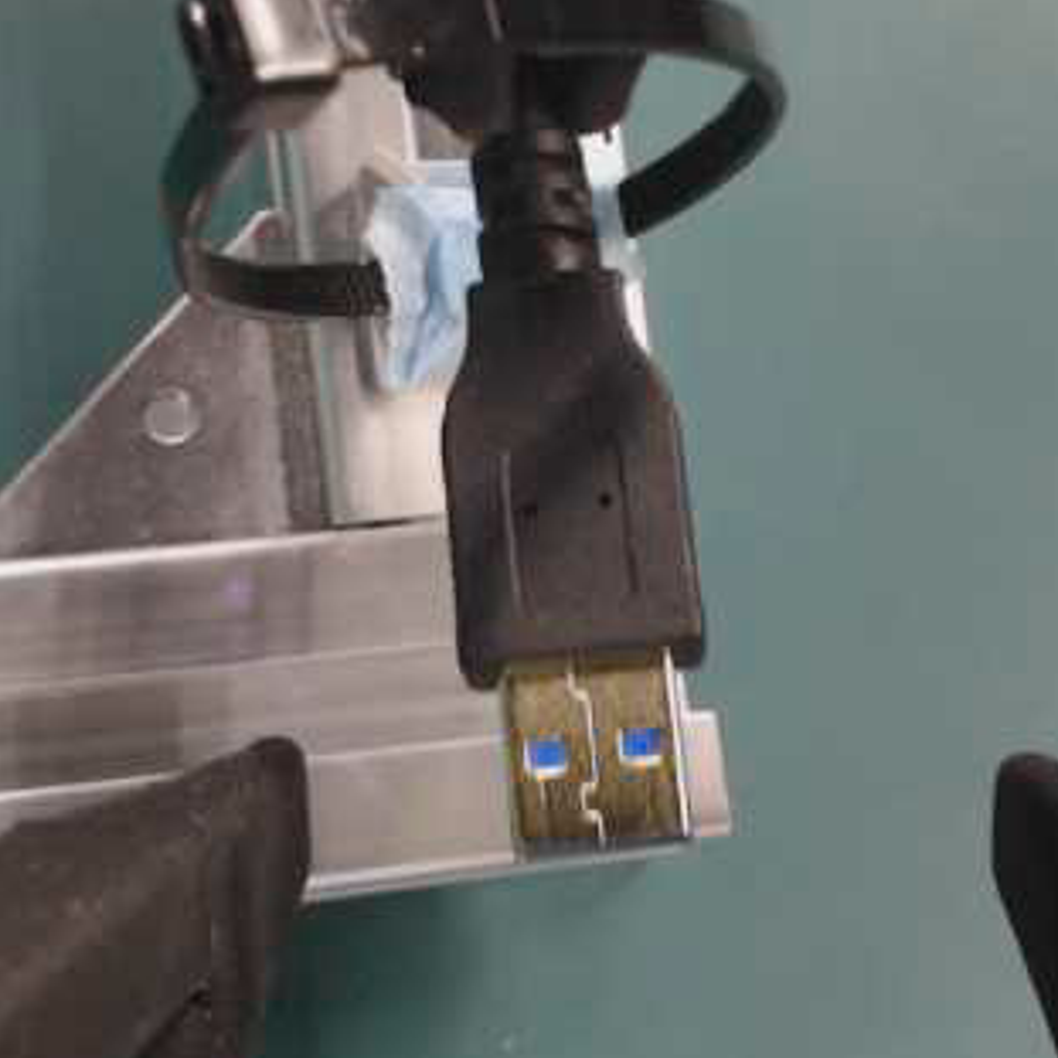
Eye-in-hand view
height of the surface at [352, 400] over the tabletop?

About 3 centimeters.

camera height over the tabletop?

About 21 centimeters.

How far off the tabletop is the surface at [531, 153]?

About 7 centimeters.

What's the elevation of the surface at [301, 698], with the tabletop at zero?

About 3 centimeters.

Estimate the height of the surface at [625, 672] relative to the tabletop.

About 7 centimeters.

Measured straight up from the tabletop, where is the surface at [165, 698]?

About 3 centimeters.

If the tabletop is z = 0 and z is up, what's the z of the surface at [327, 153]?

About 3 centimeters.

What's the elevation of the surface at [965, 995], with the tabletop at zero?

About 0 centimeters.

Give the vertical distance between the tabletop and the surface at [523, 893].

About 0 centimeters.

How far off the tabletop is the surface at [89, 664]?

About 3 centimeters.

